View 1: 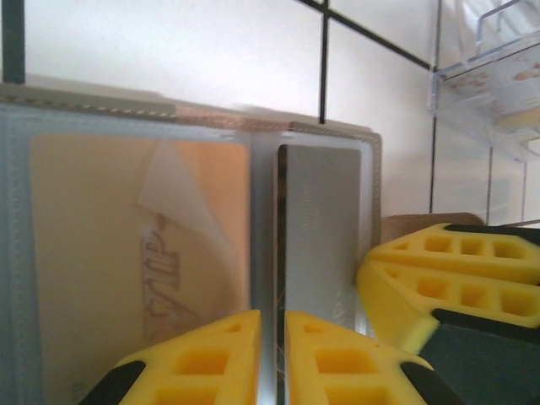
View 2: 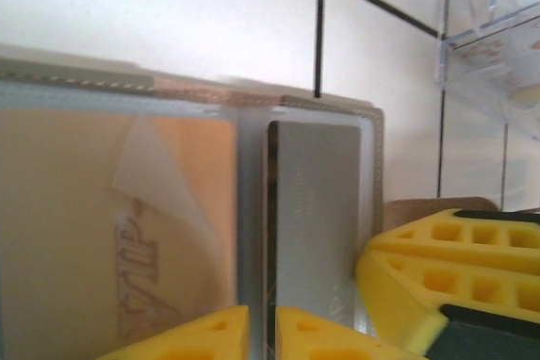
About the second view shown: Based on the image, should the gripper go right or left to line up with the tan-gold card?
left
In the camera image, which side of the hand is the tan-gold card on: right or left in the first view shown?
left
